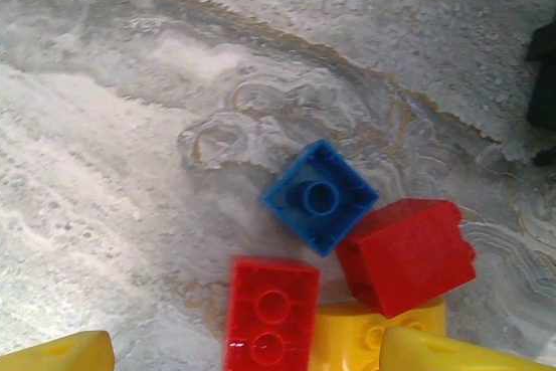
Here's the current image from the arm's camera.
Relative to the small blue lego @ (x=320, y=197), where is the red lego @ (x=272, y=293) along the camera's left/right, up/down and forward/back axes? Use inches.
Left by 0.7in, down by 1.4in, back by 0.1in
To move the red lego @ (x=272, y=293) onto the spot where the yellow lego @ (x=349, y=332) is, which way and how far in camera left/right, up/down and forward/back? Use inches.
Right by 1.2in, down by 0.7in, forward by 0.2in
